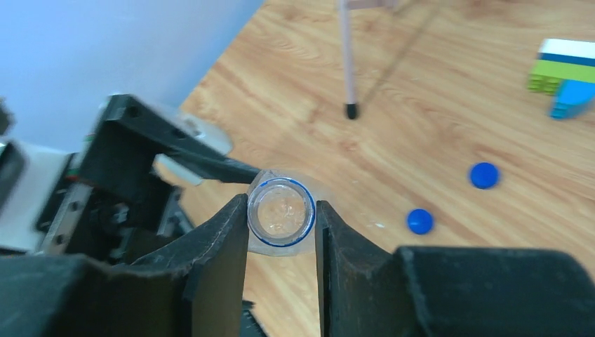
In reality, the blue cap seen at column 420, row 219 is 1.1 inches wide.
